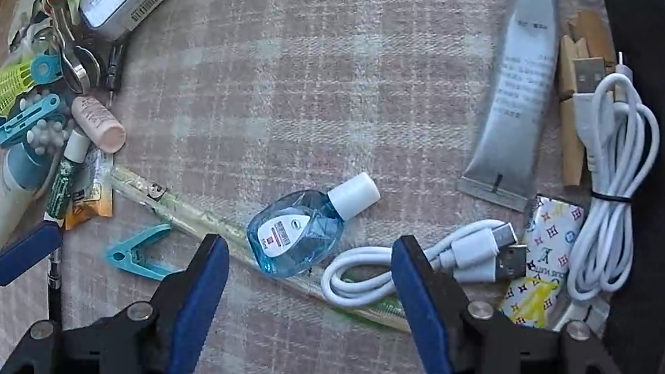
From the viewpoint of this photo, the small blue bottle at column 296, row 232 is 13.2cm away.
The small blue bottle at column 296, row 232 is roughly 2.6cm across.
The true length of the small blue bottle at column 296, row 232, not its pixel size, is 5.4cm.
